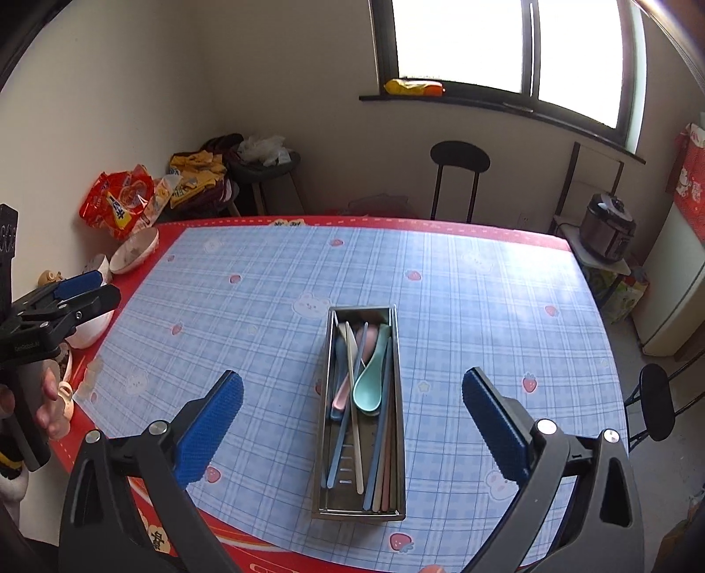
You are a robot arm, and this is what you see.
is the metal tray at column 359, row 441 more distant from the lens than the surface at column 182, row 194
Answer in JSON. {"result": false}
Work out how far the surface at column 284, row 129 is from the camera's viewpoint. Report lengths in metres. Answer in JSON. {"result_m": 1.12}
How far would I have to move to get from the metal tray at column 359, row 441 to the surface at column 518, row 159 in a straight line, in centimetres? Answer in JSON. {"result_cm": 131}
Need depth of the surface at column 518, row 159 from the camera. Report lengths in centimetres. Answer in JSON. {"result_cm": 98}
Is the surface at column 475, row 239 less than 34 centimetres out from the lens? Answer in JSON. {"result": false}
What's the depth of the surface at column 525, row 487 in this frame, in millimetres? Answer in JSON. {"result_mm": 43}
